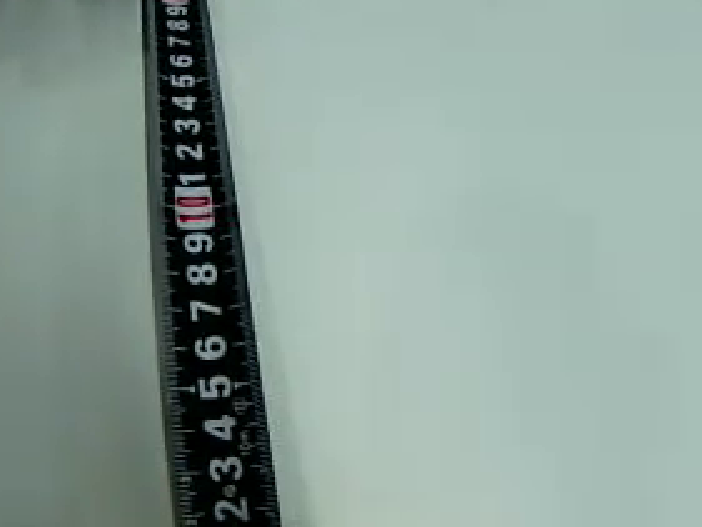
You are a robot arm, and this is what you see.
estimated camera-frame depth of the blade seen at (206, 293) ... 122 millimeters
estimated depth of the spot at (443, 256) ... 154 millimeters
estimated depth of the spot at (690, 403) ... 148 millimeters
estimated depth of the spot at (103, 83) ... 164 millimeters
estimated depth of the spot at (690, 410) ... 147 millimeters
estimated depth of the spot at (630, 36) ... 216 millimeters
